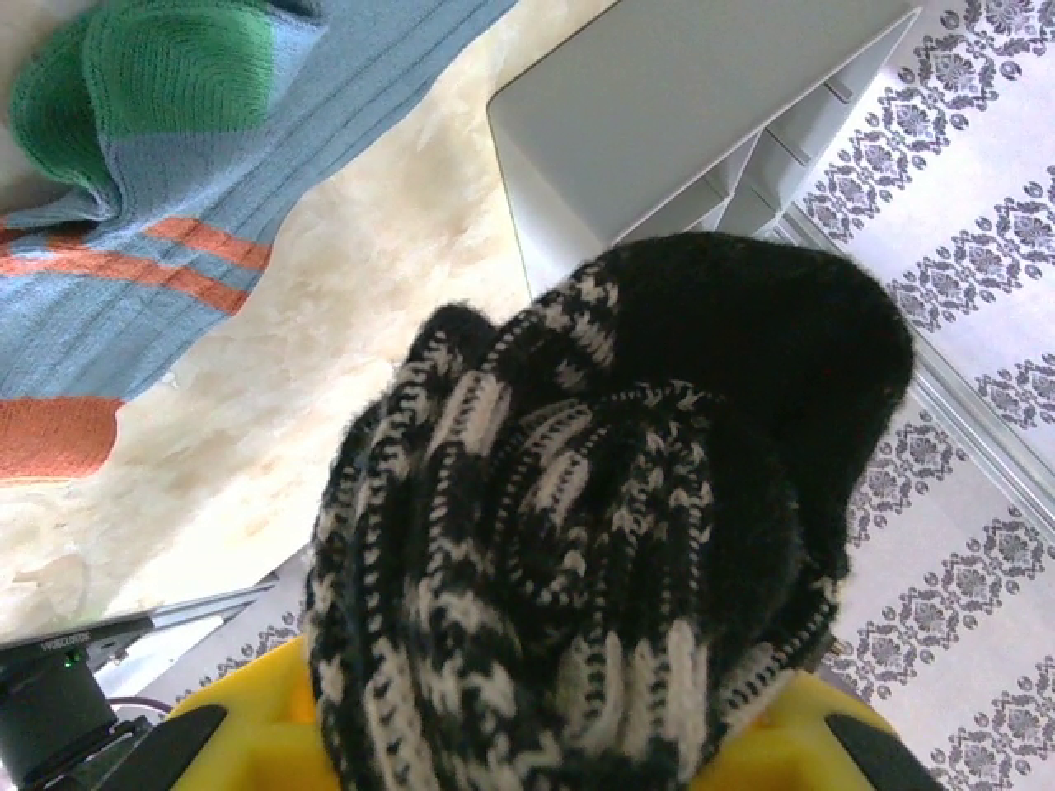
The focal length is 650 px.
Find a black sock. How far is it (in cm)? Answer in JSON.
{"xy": [594, 561], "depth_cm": 6.1}
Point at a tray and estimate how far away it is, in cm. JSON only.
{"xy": [660, 116], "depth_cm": 24.4}
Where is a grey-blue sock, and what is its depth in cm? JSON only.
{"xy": [182, 165], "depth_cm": 16.4}
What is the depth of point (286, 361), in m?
0.328
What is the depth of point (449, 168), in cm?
28.0
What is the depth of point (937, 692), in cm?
68.0
